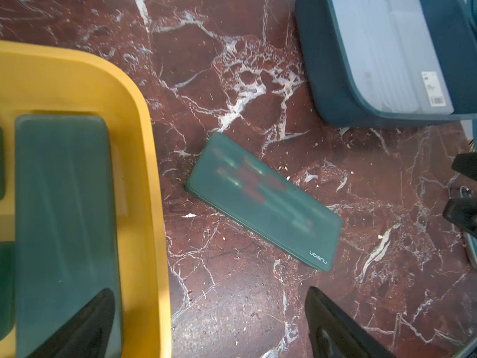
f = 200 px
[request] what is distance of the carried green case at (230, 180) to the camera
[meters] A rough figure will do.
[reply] 0.23
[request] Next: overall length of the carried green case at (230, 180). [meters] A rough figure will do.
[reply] 0.20
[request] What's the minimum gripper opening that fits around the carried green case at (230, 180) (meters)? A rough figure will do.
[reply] 0.07
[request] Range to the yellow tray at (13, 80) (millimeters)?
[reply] 154
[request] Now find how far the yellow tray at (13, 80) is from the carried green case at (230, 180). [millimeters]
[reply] 201
